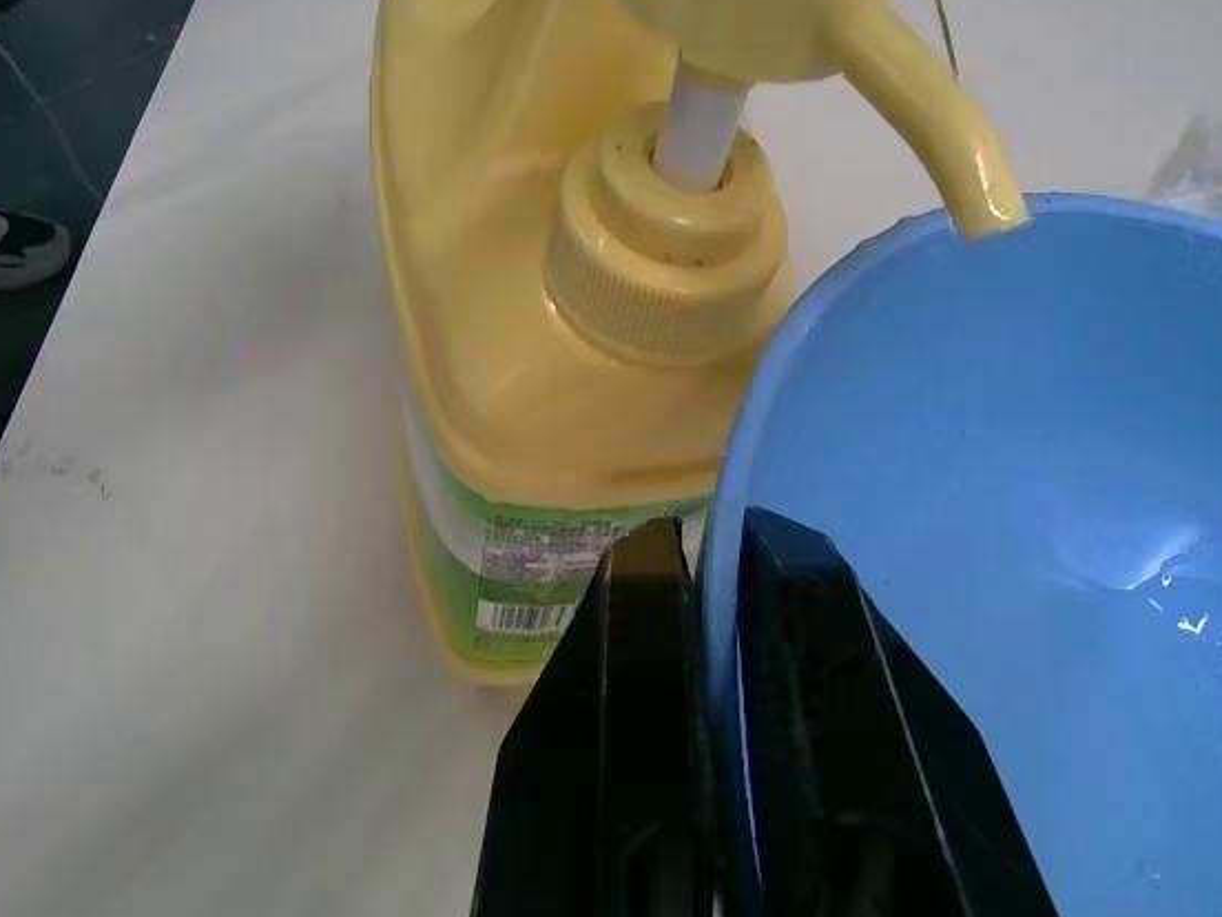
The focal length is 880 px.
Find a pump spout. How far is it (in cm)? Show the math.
Location: (895, 71)
Opposite edges: (848, 5), (1012, 228)
Size in the image = √((1012 − 848)² + (228 − 5)²) = 277 px
Physical size ≈ 2.5 cm
Depth = focal length × physical size ÷ size in the image = 880 × 2.5 ÷ 277 = 7.9 cm
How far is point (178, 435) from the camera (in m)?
0.250
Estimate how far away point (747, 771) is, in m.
0.072
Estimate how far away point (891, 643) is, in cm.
7.1
